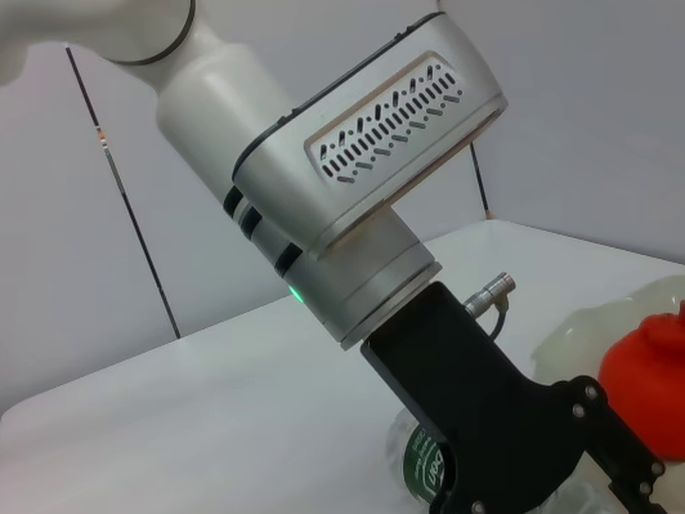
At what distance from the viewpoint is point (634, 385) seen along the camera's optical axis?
0.43m

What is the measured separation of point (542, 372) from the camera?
46.9 centimetres

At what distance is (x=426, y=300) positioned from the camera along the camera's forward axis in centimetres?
32.0

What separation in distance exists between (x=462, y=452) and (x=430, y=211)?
2.197ft

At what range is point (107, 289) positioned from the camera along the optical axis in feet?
2.84

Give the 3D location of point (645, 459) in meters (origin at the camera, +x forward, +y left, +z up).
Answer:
(0.320, -0.125, -0.083)

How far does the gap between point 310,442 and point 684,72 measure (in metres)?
0.41

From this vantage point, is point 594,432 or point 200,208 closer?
point 594,432

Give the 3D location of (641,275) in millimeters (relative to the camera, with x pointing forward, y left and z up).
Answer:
(684, -264, -16)

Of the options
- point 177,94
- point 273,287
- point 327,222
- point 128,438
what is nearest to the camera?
point 327,222

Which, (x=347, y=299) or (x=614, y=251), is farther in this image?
(x=614, y=251)

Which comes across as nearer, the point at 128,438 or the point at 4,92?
the point at 128,438

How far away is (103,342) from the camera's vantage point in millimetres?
876

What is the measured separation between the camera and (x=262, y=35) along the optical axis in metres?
0.85

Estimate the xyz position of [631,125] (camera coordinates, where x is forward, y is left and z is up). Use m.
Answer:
(0.687, -0.255, 0.116)

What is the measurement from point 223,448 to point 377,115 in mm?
382

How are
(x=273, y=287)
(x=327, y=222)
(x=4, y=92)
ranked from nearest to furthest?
(x=327, y=222), (x=4, y=92), (x=273, y=287)

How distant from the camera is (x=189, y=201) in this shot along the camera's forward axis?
0.87 metres

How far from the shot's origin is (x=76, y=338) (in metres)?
0.86

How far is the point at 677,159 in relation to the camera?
651 mm

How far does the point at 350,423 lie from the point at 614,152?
35.8cm

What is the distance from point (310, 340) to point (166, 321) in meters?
0.22

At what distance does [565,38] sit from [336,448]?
434mm
